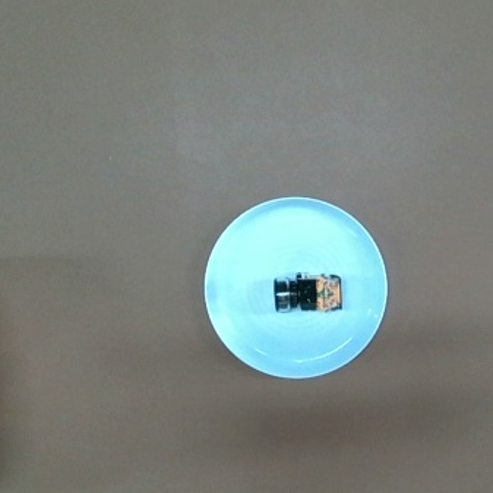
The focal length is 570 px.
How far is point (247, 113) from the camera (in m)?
0.557
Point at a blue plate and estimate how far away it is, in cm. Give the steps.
Location: (287, 236)
Edge pixels: (205, 288), (386, 288)
Apparent size = 386 − 205 = 181 px
Actual size ≈ 18.5 cm
Depth = focal length × actual size / apparent size = 570 × 18.5 / 181 = 58.3 cm
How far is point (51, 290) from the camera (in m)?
0.586
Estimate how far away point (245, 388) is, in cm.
61.1
